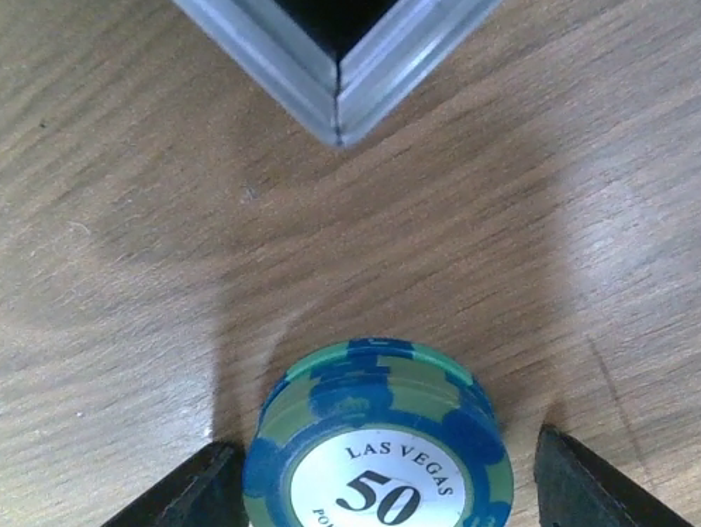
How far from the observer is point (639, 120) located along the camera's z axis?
0.069 m

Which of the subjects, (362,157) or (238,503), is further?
(238,503)

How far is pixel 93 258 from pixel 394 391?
4.7cm

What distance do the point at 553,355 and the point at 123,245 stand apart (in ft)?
0.217

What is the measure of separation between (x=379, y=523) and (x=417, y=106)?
5.9 cm

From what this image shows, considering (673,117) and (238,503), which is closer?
(673,117)

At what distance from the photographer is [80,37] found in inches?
2.76

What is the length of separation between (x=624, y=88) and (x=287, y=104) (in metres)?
0.049

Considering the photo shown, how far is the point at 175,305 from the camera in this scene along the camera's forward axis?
0.084 meters

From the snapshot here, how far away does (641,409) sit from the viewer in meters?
0.086

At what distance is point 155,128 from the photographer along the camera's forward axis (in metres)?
0.074

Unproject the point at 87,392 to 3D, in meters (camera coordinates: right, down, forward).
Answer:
(-0.043, 0.021, 0.092)

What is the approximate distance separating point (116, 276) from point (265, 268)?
2.2 centimetres

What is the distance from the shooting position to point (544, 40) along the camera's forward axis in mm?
66

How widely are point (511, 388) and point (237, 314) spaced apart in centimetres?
4.5

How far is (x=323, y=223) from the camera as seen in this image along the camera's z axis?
0.254 ft

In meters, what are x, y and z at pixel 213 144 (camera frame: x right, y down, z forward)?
(-0.018, -0.016, 0.074)

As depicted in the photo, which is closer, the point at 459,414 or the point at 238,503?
the point at 459,414

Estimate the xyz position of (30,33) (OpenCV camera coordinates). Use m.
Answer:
(-0.039, -0.028, 0.070)

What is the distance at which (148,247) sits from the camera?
0.081 meters

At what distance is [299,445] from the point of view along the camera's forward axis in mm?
76
